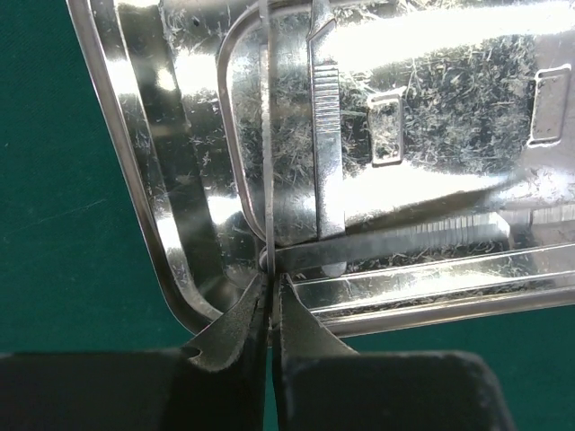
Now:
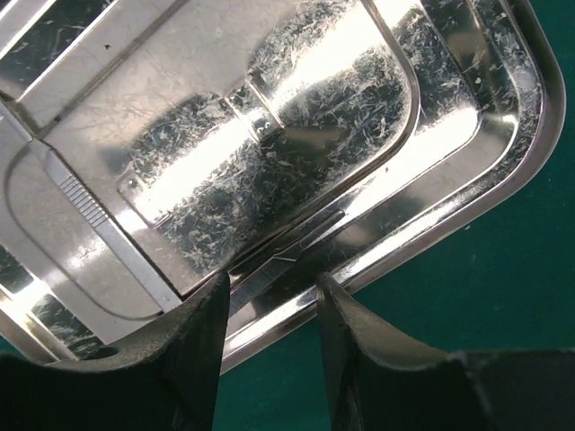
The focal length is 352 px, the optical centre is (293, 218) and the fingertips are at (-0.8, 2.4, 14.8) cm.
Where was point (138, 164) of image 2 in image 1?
[409, 94]
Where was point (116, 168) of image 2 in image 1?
[383, 83]
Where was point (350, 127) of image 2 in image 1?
out of view
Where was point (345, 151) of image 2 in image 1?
out of view
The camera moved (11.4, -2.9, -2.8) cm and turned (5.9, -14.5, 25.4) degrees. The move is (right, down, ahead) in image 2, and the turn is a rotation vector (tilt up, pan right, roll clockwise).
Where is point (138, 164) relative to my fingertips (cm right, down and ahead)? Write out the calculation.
Match in image 1: (409, 94)
Lens distortion: small
With the camera's turn undone = (409, 94) rotated by (-5.9, 14.5, -25.4) degrees = (445, 63)
Disparity in x = 445 - 138 = 307 px
Pixels from centre = 445 - 293 = 152 px
Depth = (focal length * move right - pixels from centre * move ahead) / disparity = (352 * 11.4 - 152 * (-2.8)) / 307 = (4012.8 - (-425.6)) / 307 = 4438.4 / 307 = 14.5 cm
Right of the camera = (x - centre x) * depth / focal length = (138 - 293) * 14.5 / 352 = -6.4 cm
Down from the camera = (y - centre y) * depth / focal length = (164 - 218) * 14.5 / 352 = -2.2 cm
Offset = (right, down, depth) - fingertips = (-6.4, -2.2, 14.5) - (-0.8, 2.4, 14.8) = (-5.6, -4.6, -0.3) cm
Between the fingers? no
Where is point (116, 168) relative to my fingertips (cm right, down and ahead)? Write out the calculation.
Match in image 1: (383, 83)
Lens distortion: small
With the camera's turn undone = (383, 83) rotated by (-5.9, 14.5, -25.4) degrees = (413, 68)
Disparity in x = 413 - 116 = 297 px
Pixels from centre = 413 - 293 = 120 px
Depth = (focal length * move right - pixels from centre * move ahead) / disparity = (352 * 11.4 - 120 * (-2.8)) / 297 = (4012.8 - (-336)) / 297 = 4348.8 / 297 = 14.6 cm
Right of the camera = (x - centre x) * depth / focal length = (116 - 293) * 14.6 / 352 = -7.3 cm
Down from the camera = (y - centre y) * depth / focal length = (168 - 218) * 14.6 / 352 = -2.1 cm
Offset = (right, down, depth) - fingertips = (-7.3, -2.1, 14.6) - (-0.8, 2.4, 14.8) = (-6.5, -4.5, -0.2) cm
Between the fingers? no
